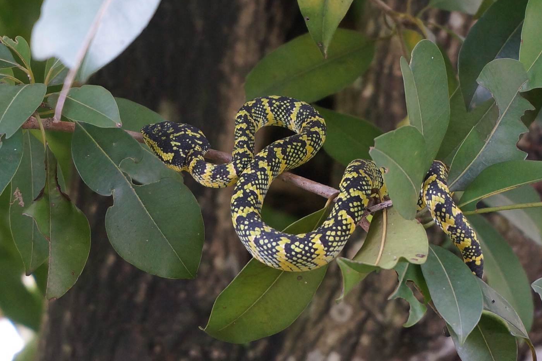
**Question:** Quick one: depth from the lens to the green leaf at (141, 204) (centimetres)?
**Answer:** Somewhere near 45.6 centimetres.

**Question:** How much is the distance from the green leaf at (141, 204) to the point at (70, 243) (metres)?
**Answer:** About 0.048 metres apart.

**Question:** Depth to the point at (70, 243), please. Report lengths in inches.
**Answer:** I'd estimate 18.1 inches.

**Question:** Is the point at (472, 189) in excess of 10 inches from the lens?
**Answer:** Yes.

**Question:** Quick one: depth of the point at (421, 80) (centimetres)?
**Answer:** The camera is 40.3 centimetres from the point at (421, 80).

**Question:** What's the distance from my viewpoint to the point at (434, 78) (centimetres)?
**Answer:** Its depth is about 40.6 centimetres.

